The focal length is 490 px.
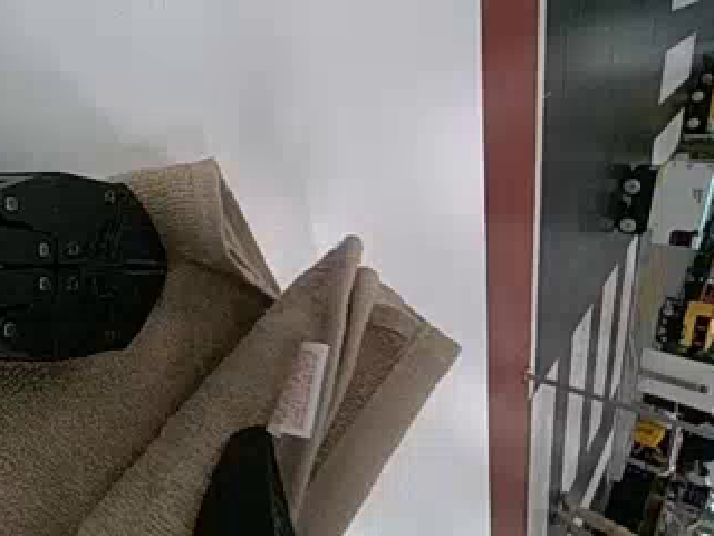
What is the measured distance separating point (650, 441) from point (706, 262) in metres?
3.680

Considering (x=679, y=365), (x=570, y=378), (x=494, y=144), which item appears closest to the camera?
(x=494, y=144)

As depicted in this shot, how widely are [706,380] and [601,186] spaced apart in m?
4.060

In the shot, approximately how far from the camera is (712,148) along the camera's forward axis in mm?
7263

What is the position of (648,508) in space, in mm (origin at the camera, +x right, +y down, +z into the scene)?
(4629, 3839, 8055)

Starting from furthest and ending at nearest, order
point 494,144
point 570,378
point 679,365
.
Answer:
point 679,365, point 570,378, point 494,144

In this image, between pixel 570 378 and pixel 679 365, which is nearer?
pixel 570 378

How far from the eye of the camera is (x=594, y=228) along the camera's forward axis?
3960 mm

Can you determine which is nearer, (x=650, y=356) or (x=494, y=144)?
(x=494, y=144)

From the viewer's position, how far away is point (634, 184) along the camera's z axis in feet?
15.790

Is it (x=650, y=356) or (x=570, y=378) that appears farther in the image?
(x=650, y=356)

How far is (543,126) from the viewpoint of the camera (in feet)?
8.964

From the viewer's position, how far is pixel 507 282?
2691 millimetres

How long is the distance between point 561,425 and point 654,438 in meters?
4.708

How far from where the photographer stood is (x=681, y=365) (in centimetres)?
652.0

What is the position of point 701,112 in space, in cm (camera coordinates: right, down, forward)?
(485.2, -219.7, 716.6)

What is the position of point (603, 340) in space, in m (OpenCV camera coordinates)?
(2.428, 0.719, 4.972)

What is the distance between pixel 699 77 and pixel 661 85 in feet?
7.675

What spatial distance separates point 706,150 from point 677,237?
373.4 cm

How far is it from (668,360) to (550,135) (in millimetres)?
5191

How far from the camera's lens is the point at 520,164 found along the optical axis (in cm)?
256.8

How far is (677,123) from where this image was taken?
614.4 cm

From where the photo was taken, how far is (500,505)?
3.295m
